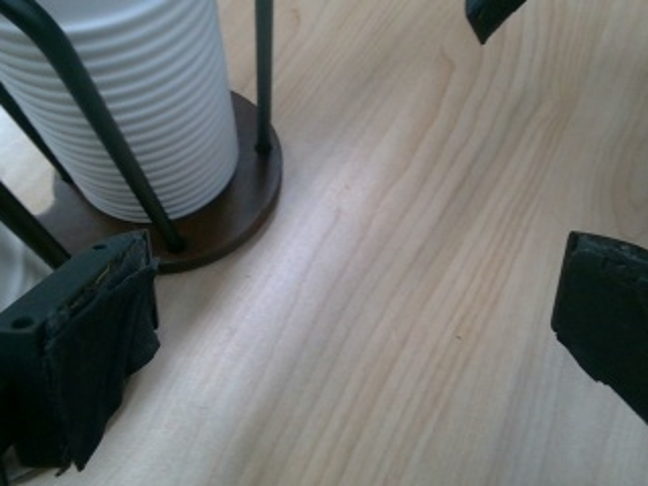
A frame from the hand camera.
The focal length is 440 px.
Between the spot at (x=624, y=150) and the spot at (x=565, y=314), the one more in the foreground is the spot at (x=565, y=314).
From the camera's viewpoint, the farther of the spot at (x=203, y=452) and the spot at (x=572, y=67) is the spot at (x=572, y=67).
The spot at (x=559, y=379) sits 18.4 centimeters from the camera.
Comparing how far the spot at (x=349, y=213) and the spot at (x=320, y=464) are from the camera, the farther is the spot at (x=349, y=213).
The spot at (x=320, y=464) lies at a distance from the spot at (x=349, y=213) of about 11.0 centimeters.
